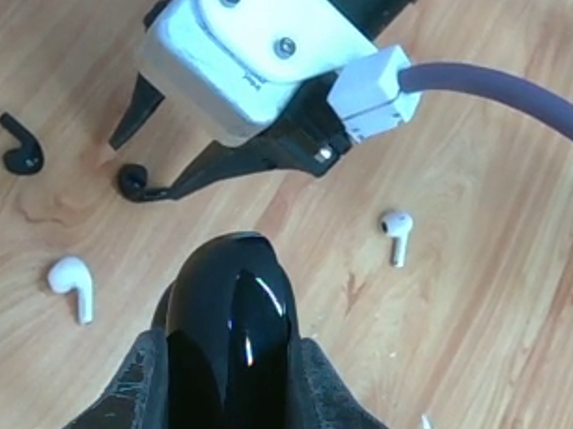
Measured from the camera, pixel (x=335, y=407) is 11 centimeters away.
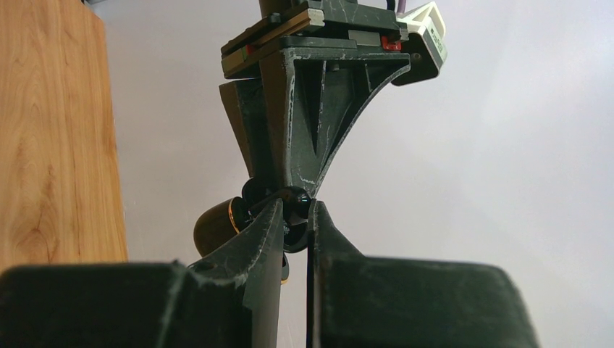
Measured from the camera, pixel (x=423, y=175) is 48 centimeters away.
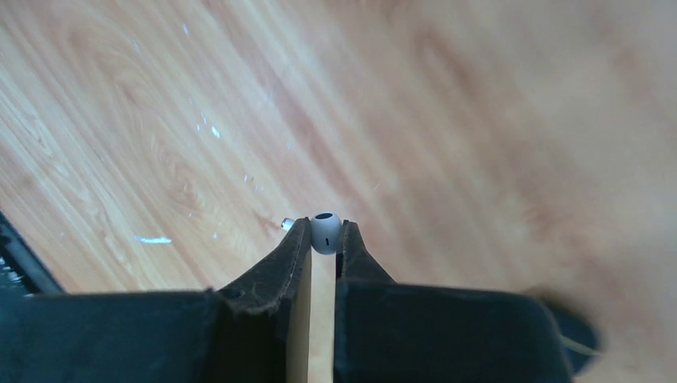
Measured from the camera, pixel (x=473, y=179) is 22 centimeters away.
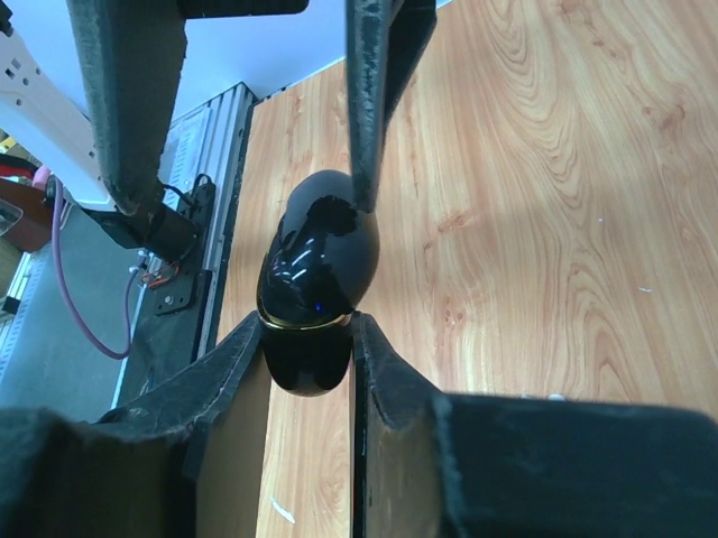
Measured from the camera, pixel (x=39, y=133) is 41 centimeters away.
